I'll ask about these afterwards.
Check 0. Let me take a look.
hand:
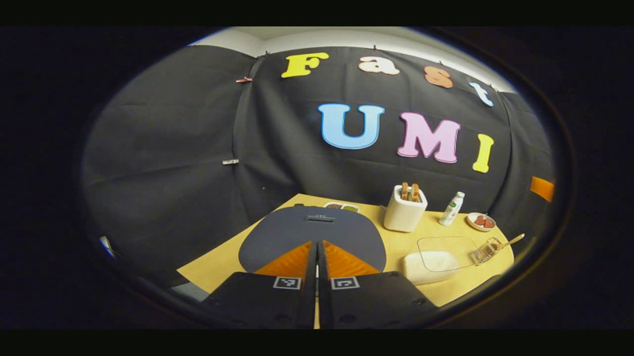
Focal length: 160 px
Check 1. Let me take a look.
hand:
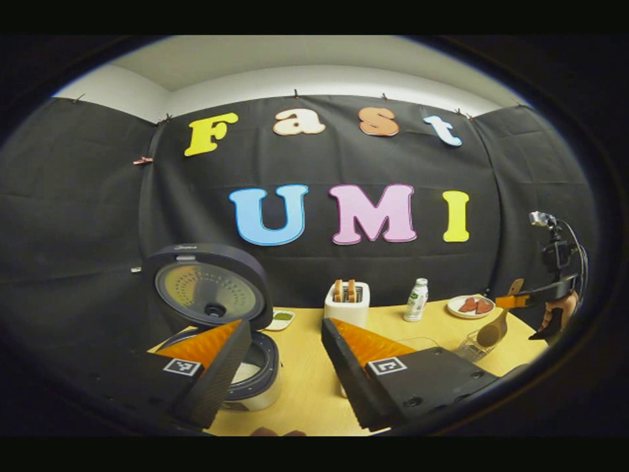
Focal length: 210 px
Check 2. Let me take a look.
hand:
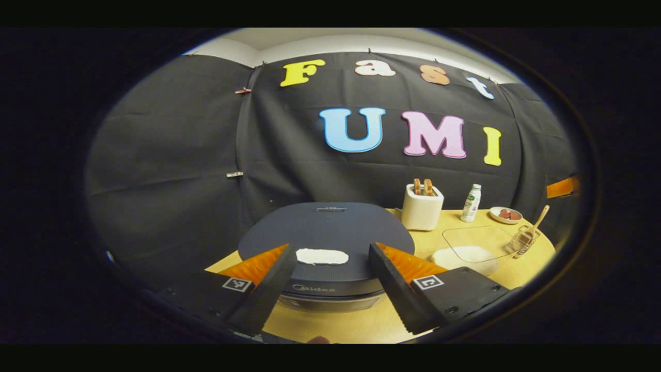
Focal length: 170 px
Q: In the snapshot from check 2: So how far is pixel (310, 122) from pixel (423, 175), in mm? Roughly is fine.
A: Approximately 661 mm.
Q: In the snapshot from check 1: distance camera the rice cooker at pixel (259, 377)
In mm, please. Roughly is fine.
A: 247 mm.
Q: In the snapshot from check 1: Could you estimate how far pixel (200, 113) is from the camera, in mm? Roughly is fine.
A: Roughly 840 mm.
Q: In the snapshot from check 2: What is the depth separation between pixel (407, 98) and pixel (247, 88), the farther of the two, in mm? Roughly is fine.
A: Just about 138 mm.
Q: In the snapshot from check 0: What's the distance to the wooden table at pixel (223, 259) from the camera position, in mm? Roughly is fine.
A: About 378 mm from the camera.
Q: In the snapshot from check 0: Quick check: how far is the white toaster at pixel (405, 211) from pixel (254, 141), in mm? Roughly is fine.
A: It comes to 903 mm.
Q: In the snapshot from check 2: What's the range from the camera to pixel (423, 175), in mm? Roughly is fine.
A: 725 mm, roughly.
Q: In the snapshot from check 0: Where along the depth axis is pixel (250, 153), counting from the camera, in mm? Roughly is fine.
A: The depth is 925 mm.
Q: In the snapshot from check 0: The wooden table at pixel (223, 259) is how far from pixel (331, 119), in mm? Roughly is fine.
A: My estimate is 839 mm.
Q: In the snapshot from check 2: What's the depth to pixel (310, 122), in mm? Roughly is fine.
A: 794 mm.
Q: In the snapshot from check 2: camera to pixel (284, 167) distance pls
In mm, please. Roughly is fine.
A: About 878 mm.
